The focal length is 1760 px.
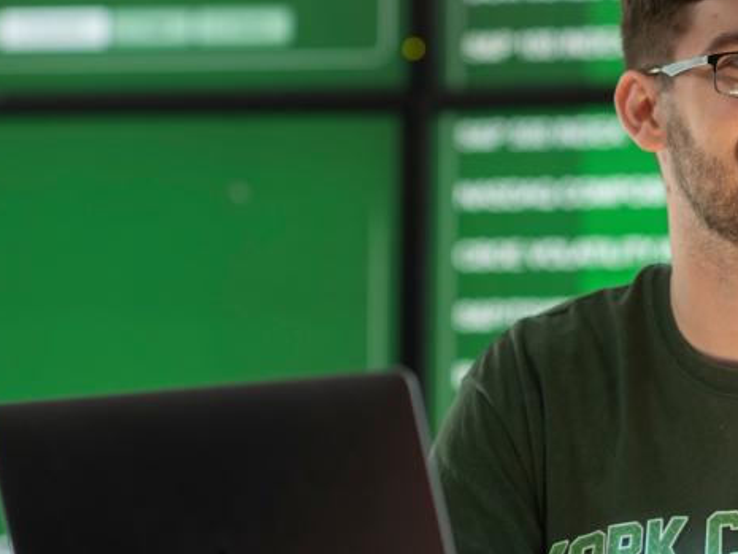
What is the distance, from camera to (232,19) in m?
2.63

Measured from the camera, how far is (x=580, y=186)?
8.26ft

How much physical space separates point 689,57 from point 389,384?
0.68 m

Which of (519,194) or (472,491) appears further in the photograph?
(519,194)

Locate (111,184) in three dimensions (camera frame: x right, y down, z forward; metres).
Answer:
(-0.38, -0.14, 2.63)

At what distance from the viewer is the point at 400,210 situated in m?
2.55

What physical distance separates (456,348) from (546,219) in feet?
0.74

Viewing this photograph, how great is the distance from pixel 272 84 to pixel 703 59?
115cm

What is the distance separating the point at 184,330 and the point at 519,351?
3.38ft

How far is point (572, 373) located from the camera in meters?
1.61

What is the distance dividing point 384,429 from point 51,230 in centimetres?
168

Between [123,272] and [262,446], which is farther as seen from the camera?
[123,272]

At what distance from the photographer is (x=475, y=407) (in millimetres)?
1619

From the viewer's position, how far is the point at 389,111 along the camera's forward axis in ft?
8.45

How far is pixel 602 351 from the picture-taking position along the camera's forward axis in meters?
1.63

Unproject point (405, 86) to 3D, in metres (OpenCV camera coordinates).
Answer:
(0.05, -0.28, 2.58)

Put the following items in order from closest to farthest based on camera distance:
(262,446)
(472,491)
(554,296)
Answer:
(262,446) → (472,491) → (554,296)

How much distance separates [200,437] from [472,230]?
4.89ft

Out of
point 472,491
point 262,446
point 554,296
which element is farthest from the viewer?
point 554,296

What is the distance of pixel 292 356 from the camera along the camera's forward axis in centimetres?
256

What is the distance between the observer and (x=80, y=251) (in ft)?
8.61

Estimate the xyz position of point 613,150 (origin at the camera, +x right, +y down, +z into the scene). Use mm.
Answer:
(352, -183, 2516)

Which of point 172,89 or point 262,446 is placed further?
point 172,89
